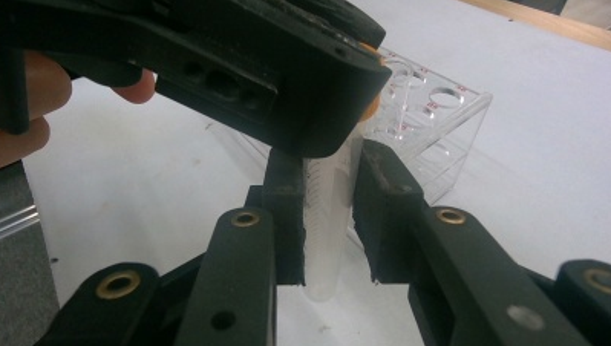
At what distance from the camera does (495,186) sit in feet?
0.72

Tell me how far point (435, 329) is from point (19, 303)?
1.18 metres

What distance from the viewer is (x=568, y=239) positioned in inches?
7.56

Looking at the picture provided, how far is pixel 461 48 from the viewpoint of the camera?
1.129 ft

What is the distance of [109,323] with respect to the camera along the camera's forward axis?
0.05m

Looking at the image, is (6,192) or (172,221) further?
(6,192)

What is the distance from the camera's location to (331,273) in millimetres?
120

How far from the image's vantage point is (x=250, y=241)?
0.07 metres

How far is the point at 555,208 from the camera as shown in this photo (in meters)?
0.21

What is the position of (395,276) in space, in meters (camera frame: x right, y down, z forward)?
(0.023, 0.026, 0.084)

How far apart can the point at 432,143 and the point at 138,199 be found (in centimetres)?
18.9

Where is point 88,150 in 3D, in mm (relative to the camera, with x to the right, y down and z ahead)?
(-172, -18, 261)

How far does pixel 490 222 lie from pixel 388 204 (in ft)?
0.52

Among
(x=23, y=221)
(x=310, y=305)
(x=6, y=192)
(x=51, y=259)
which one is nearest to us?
(x=310, y=305)

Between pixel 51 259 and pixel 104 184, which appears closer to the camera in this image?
pixel 51 259

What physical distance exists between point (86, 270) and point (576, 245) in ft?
0.93

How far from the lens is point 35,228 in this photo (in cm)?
105.3
